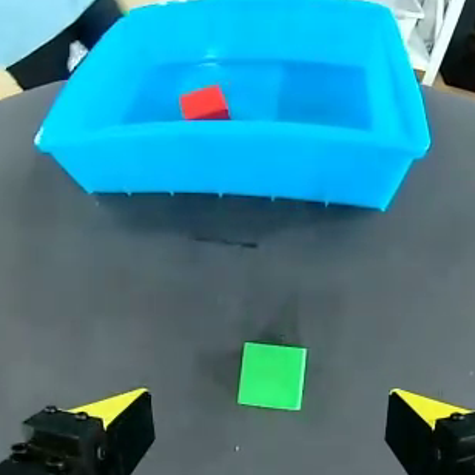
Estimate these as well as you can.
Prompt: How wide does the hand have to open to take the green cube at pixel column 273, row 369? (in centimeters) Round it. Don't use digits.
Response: Three centimetres.

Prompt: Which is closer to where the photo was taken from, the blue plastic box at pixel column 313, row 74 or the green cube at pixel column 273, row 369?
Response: The green cube.

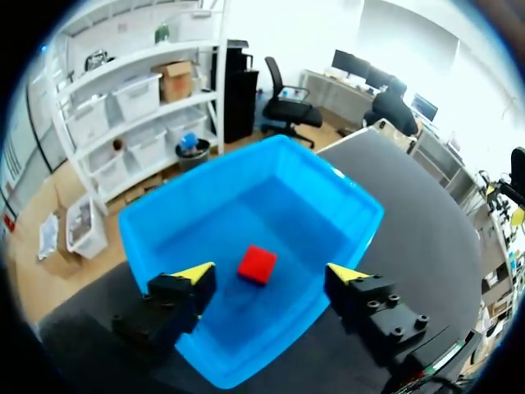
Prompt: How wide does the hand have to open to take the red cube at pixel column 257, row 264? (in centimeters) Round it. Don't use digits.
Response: Three centimetres.

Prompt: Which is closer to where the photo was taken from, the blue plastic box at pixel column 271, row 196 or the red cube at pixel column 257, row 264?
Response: The red cube.

